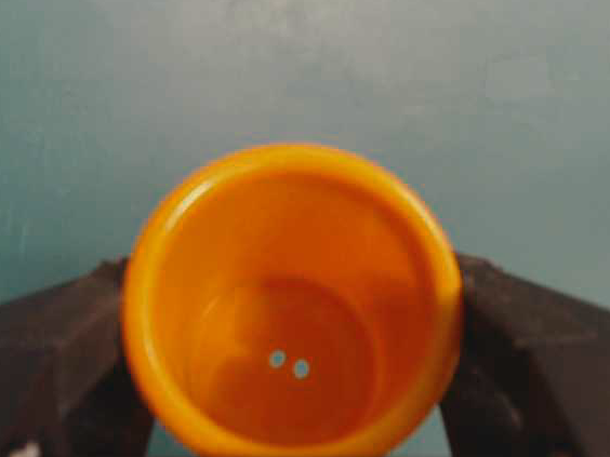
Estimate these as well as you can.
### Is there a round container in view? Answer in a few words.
Yes, there is.

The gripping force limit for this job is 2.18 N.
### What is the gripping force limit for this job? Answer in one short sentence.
The gripping force limit is 2.18 N.

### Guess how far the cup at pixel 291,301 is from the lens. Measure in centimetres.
15.6 centimetres

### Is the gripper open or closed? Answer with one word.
Open

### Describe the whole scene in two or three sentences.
An orange, round, cup-like container is seen from above, with two small pale spots on its inside bottom. Dark, blurry gripper fingers are on its left and right. The surface behind it is a dull blue-green grey with faint marks.

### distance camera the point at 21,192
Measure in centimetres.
22.2 centimetres

